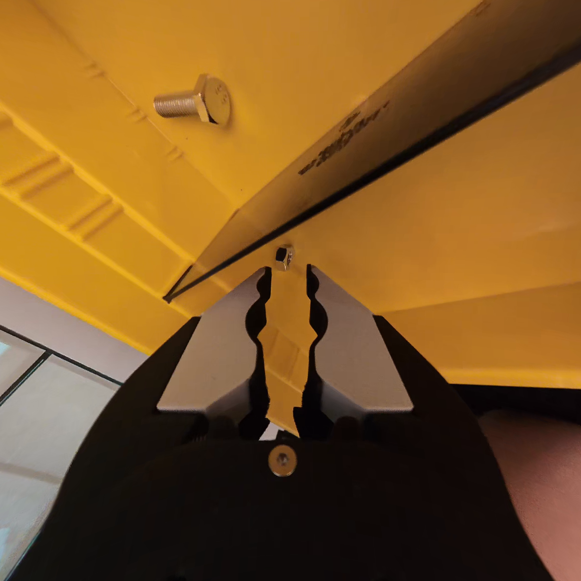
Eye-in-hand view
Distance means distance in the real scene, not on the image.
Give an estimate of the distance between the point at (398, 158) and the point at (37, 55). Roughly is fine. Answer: ~16 cm.
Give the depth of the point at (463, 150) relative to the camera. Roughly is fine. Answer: ~10 cm.
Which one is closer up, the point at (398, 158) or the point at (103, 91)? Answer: The point at (398, 158).
